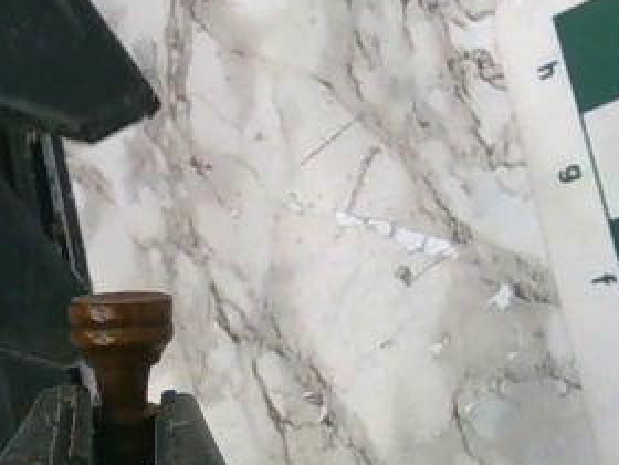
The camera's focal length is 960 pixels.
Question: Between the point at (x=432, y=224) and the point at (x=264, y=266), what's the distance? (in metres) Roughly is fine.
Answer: about 0.07 metres

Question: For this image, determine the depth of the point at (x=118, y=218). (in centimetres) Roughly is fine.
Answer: about 44 centimetres

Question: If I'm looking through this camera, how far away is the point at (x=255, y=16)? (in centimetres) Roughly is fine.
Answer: about 42 centimetres

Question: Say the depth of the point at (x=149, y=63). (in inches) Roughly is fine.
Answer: about 18 inches

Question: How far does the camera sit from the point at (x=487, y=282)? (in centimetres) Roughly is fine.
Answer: about 33 centimetres

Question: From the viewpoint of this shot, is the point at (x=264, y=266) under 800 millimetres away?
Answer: yes

